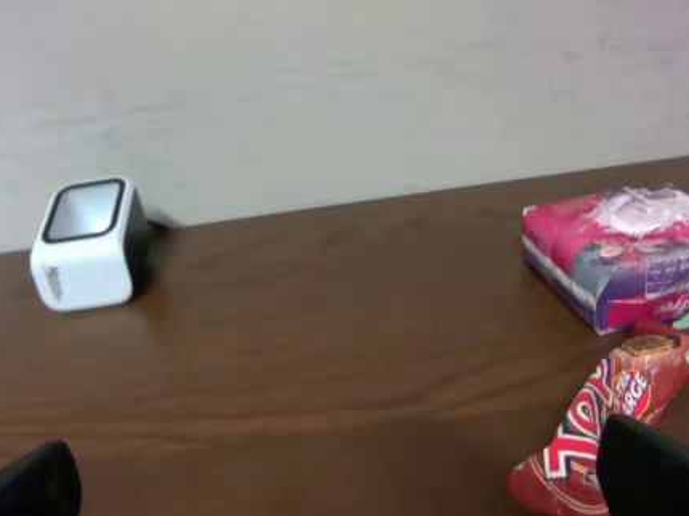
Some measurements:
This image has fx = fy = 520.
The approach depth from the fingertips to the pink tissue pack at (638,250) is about 9.9 in.
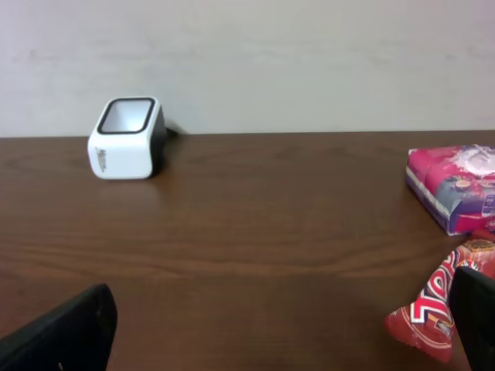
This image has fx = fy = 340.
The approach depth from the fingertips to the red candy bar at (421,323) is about 4.3 in.
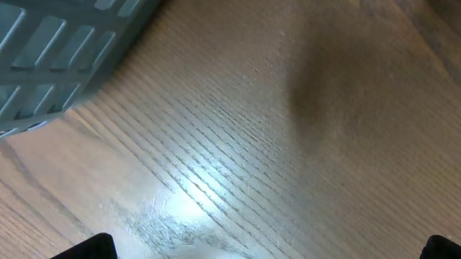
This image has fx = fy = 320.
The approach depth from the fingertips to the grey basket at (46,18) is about 2.6 in.
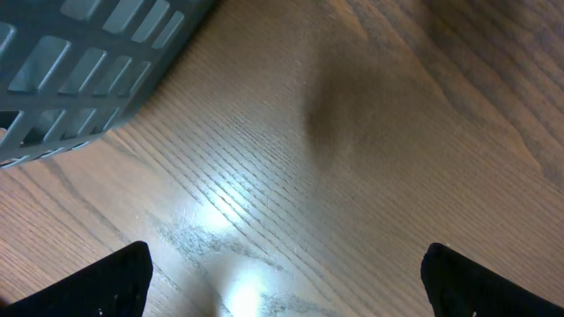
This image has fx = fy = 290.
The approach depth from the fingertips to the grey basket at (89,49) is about 2.6 in.
